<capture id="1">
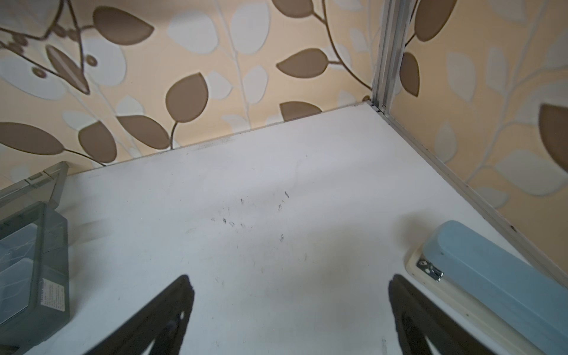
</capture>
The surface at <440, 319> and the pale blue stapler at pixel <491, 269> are 5.2 inches apart.
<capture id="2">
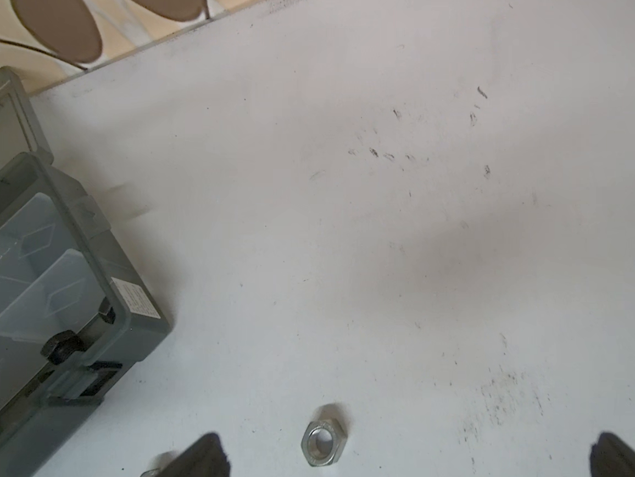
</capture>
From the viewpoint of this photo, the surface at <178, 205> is 14.3 inches away.
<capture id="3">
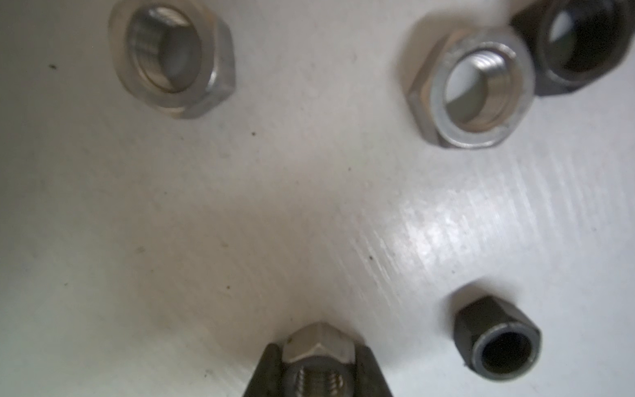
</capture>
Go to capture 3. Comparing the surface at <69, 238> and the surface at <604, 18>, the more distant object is the surface at <69, 238>.
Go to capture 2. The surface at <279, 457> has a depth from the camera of 9.8 inches.
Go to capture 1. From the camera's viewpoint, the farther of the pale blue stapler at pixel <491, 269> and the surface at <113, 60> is the surface at <113, 60>.
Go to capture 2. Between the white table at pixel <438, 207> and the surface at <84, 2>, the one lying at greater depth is the surface at <84, 2>.
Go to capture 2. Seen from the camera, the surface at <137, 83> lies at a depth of 17.7 inches.
